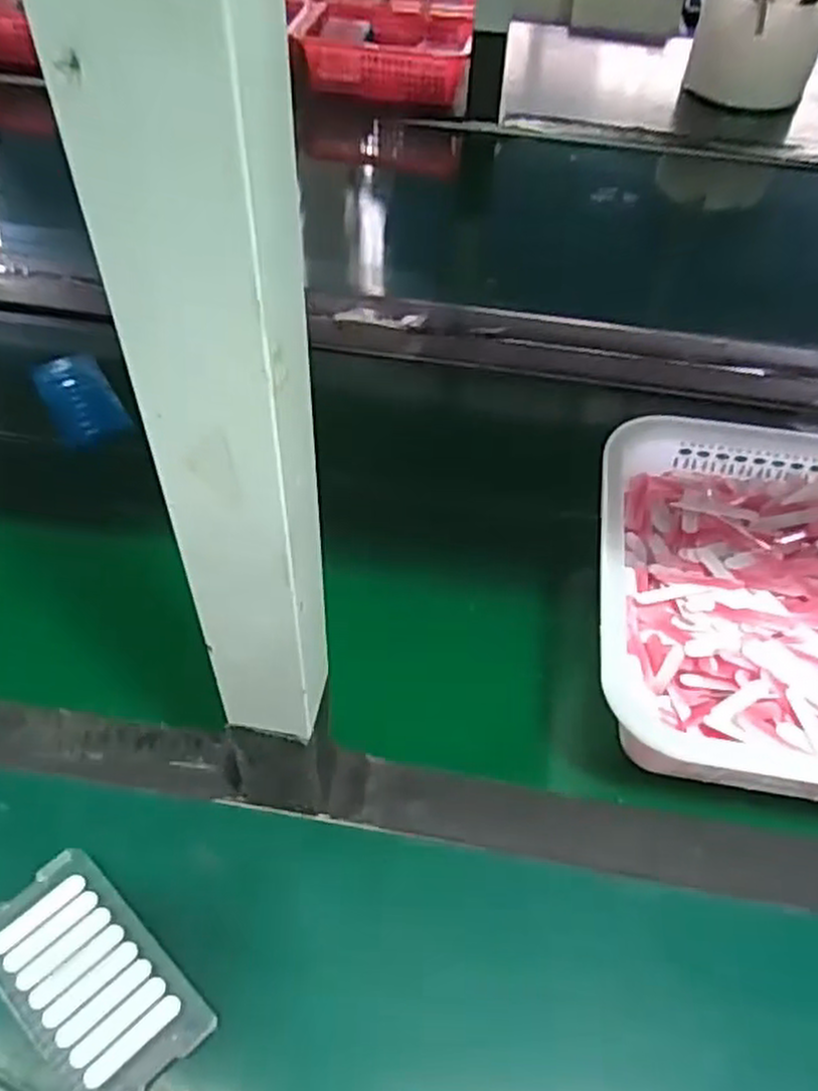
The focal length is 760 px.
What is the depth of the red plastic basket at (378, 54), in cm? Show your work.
Edge pixels: (289, 43), (468, 71)
Actual span ~ 24.3 cm
Span in pixels = sqrt((468 - 289)**2 + (71 - 43)**2) = 181 px
Depth = focal length * actual span / span in pixels = 760 * 24.3 / 181 = 102.0 cm
